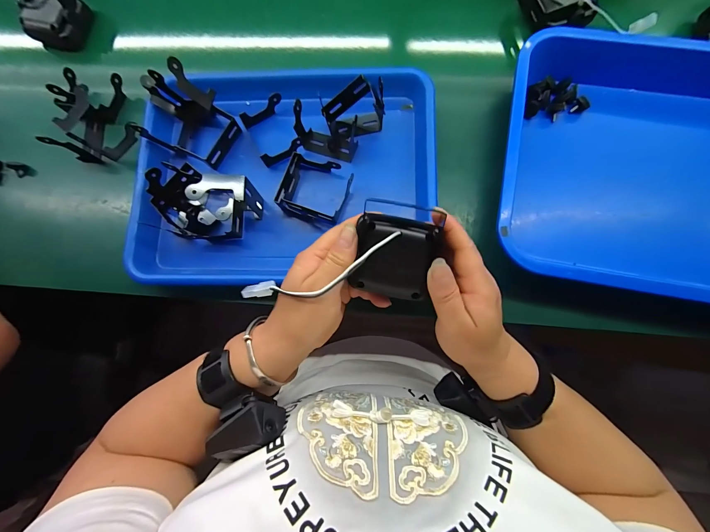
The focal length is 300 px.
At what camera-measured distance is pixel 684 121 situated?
357 mm

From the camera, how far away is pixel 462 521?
0.193 metres

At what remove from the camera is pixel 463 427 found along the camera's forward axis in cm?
24.3

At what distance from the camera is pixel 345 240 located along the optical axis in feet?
0.756

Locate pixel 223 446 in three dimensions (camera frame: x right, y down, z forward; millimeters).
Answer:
(-106, 146, 242)

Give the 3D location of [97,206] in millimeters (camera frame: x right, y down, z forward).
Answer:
(-309, -71, 362)

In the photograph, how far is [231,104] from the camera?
359 millimetres

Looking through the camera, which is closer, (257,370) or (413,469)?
(413,469)

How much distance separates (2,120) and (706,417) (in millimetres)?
1511

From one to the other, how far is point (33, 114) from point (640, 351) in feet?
4.679

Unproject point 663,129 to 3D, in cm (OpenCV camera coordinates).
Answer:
(36.5, -16.1, 35.7)

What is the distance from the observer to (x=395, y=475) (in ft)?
0.696

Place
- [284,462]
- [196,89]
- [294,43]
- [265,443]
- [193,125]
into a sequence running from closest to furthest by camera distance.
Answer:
[284,462] → [265,443] → [196,89] → [193,125] → [294,43]

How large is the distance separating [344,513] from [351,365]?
18.4 centimetres

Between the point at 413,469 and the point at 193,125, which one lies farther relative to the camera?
the point at 193,125

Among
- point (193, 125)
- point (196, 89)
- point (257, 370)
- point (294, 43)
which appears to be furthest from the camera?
point (294, 43)

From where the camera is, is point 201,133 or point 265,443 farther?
point 201,133

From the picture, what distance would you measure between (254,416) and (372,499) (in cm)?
10.1

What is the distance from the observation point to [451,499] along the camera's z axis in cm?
20.1

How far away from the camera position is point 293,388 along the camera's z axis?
1.118 feet

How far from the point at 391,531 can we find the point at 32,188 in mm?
536

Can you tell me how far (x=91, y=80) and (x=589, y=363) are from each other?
4.771 ft

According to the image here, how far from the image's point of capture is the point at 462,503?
20.0 cm
